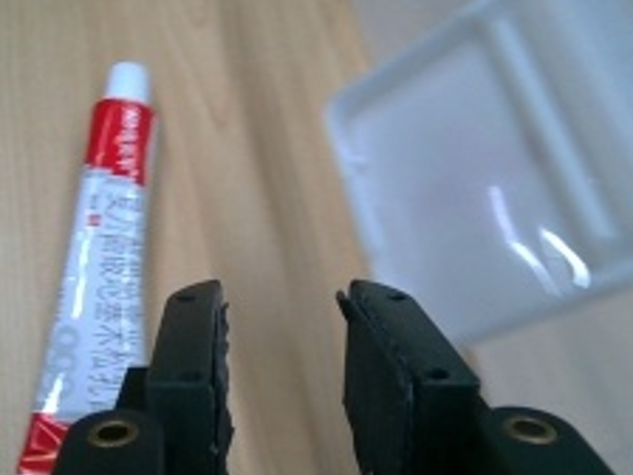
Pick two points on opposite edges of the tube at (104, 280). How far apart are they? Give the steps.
Physical size ≈ 2.3 cm
Opposite edges: (62, 271), (142, 288)
Apparent size = √((142 − 62)² + (288 − 271)²) = 82 px
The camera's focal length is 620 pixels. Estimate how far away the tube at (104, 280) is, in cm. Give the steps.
Depth = focal length × physical size ÷ apparent size = 620 × 2.3 ÷ 82 = 17.4 cm
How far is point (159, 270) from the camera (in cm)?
19.2
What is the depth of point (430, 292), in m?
0.128
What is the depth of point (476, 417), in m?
0.073
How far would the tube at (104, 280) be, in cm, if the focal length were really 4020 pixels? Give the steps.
Depth = focal length × physical size ÷ apparent size = 4020 × 2.3 ÷ 82 = 112.8 cm
